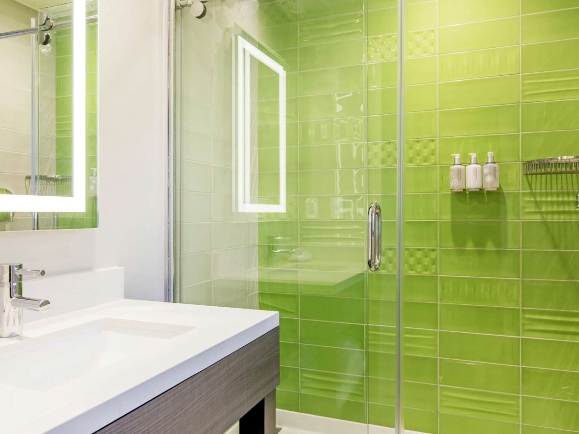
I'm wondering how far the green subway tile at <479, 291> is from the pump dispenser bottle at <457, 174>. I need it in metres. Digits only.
0.54
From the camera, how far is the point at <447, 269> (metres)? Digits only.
2.72
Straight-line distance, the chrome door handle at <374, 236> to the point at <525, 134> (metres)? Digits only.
0.98
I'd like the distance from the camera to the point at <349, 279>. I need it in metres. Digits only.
2.11
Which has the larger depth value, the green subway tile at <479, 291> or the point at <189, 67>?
green subway tile at <479, 291>
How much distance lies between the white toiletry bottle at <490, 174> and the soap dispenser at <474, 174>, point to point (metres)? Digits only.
0.07
